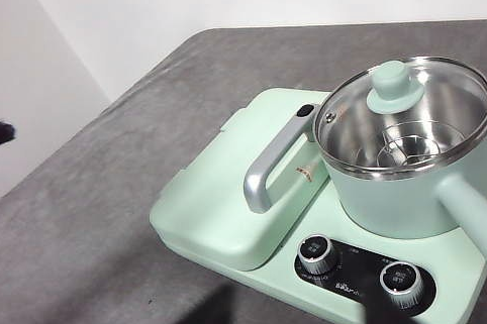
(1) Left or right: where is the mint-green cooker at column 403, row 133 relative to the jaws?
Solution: Right
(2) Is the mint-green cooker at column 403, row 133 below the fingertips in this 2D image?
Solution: No
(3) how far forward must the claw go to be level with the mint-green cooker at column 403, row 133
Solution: ~0.285 m
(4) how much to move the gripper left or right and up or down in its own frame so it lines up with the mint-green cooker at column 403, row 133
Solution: Right: 0.096 m and down: 0.028 m
